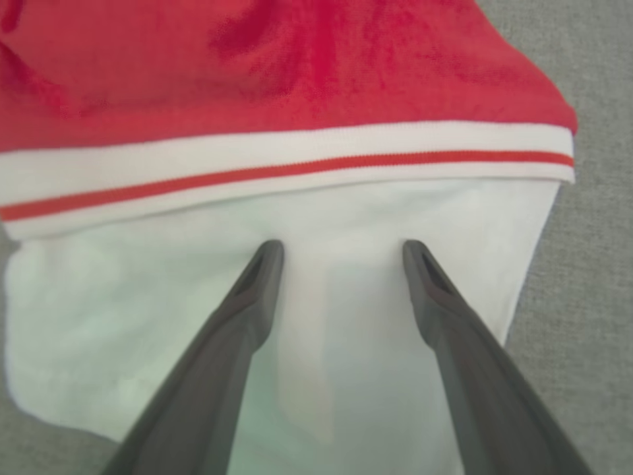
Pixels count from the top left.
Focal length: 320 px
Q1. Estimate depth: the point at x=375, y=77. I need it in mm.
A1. roughly 92 mm

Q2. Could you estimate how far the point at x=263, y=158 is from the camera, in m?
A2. roughly 0.095 m

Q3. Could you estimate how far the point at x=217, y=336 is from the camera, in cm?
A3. roughly 7.2 cm

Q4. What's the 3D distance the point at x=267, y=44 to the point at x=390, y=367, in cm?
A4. roughly 9.6 cm

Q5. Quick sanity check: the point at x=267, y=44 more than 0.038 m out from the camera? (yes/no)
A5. yes

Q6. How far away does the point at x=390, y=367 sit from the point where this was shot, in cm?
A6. roughly 8.8 cm

